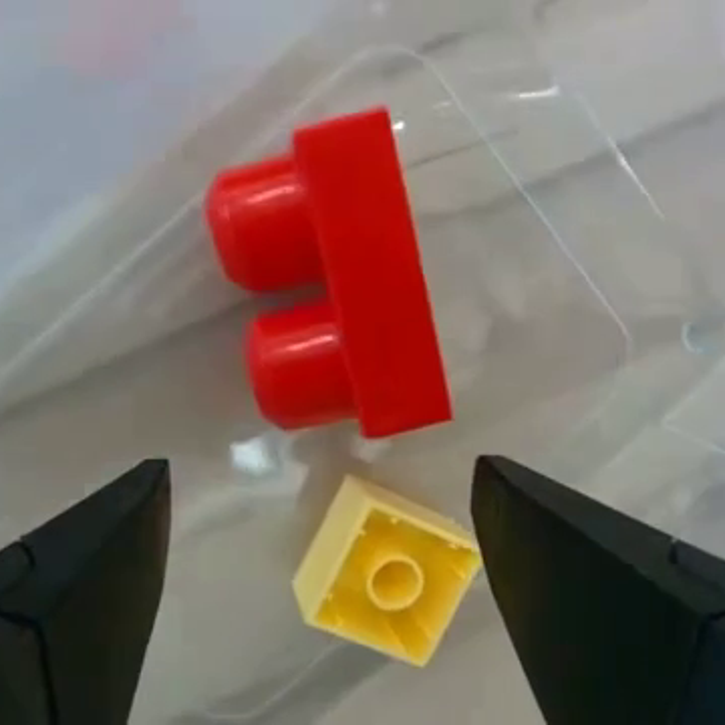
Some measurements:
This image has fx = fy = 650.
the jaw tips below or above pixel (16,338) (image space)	below
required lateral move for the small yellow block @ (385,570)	right
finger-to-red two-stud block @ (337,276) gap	4 cm
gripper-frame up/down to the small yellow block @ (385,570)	5 cm down
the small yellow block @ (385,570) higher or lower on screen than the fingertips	lower
